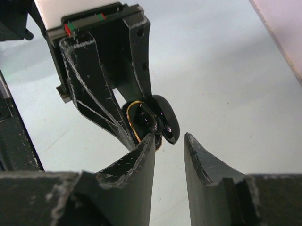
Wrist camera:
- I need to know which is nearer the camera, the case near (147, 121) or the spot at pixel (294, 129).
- the case near (147, 121)
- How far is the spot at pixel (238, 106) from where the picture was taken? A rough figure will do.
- around 21 inches
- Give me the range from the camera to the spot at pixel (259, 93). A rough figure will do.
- around 21 inches
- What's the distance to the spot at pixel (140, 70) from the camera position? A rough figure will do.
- around 7 inches
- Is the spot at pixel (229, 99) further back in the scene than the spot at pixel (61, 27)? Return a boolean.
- true
